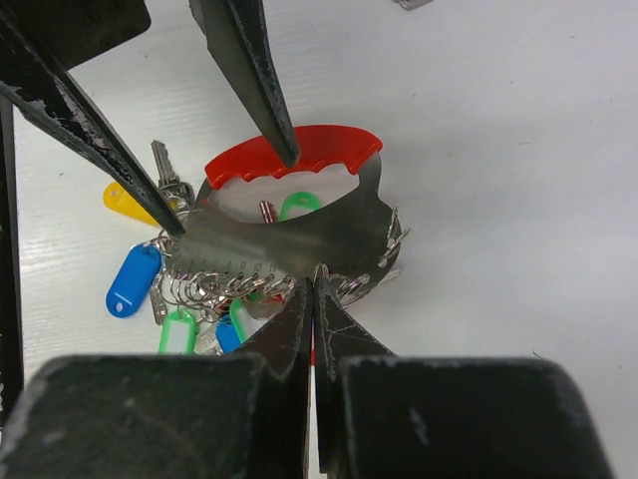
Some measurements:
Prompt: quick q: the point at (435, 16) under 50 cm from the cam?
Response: yes

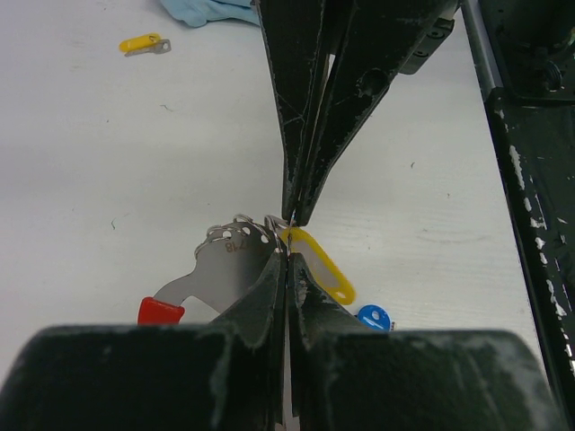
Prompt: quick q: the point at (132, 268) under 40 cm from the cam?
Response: yes

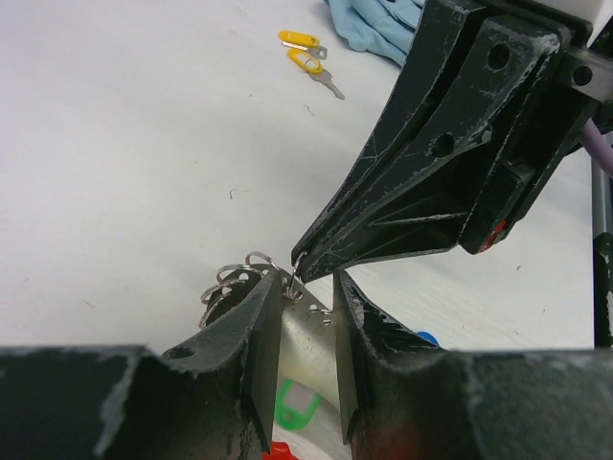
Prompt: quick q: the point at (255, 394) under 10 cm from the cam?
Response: yes

